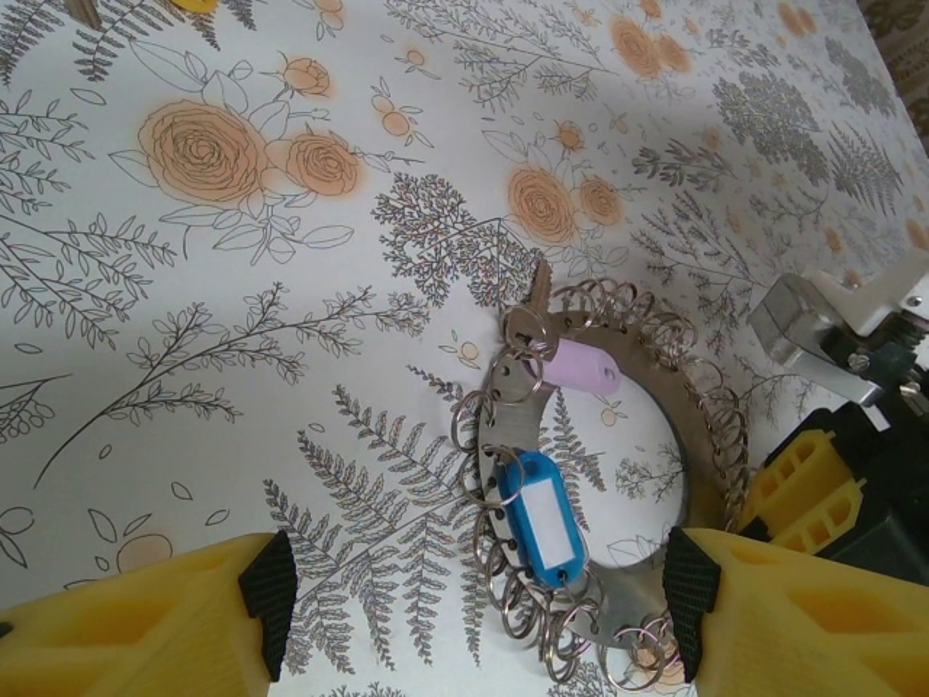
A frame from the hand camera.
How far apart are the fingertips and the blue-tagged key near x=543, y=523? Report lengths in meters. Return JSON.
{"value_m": 0.115}
